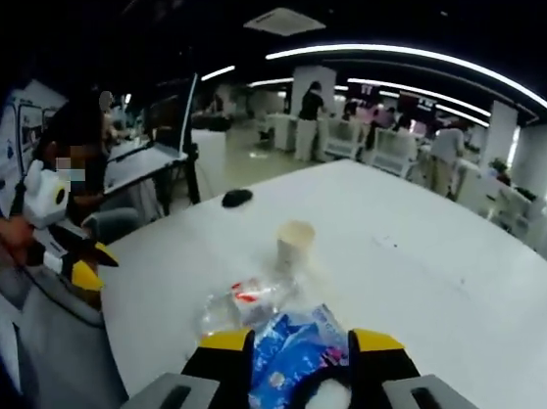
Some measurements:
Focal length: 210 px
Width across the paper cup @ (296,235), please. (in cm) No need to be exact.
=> around 5 cm
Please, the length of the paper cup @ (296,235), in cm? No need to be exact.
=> around 8 cm
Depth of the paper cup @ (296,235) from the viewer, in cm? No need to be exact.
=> around 34 cm
